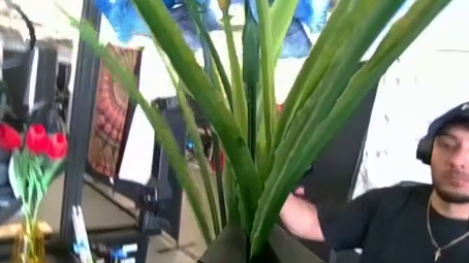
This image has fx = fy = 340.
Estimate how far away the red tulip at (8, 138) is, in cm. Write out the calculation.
Real size ≈ 4.5 cm
Opposite edges: (4, 124), (12, 149)
Size in pixels = sqrt((12 - 4)^2 + (149 - 124)^2) = 26 px
Distance = focal length * real size / size in pixels = 340 * 4.5 / 26 = 58.8 cm
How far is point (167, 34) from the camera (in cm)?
8.1
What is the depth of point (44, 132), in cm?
57.5
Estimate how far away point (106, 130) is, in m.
3.618
